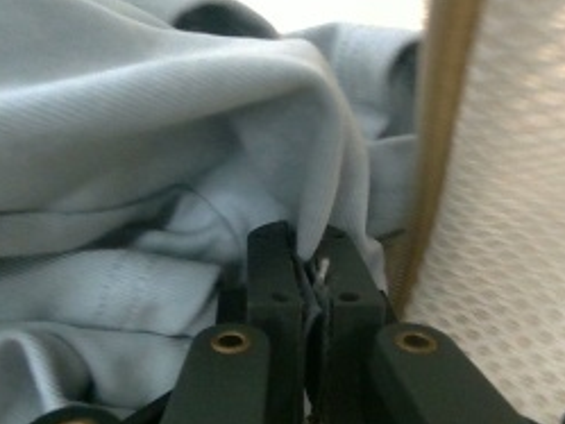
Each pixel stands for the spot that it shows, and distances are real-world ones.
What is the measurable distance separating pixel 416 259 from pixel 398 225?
1.4cm

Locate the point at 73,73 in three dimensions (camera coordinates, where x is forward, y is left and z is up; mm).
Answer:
(80, 34, 23)

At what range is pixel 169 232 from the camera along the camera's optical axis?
0.329 feet

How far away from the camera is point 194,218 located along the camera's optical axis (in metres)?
0.101

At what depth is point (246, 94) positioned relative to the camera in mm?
80

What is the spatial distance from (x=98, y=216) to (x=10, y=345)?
28 mm

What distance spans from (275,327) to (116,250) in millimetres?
39

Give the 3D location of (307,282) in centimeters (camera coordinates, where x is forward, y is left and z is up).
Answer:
(8.7, -0.4, -1.2)

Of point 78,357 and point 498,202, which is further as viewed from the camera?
point 498,202

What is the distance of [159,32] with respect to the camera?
3.40 inches

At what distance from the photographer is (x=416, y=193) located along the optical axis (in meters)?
0.137

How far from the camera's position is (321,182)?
93mm

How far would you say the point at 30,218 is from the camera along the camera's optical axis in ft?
0.278

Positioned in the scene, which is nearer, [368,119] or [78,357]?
[78,357]

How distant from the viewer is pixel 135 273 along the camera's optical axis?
9.3cm

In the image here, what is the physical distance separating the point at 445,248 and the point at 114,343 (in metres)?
0.095

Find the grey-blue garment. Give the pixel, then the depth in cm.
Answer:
[60, 184], 8.4 cm
